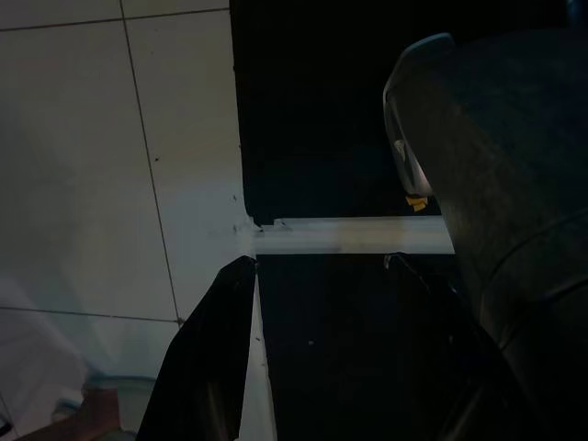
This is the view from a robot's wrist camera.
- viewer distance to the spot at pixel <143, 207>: 0.612 m
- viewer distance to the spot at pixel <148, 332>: 0.703 m
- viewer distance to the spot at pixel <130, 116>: 0.567 m
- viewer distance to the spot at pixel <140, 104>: 0.557 m
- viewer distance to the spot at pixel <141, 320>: 0.695 m
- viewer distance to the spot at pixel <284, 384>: 0.657 m
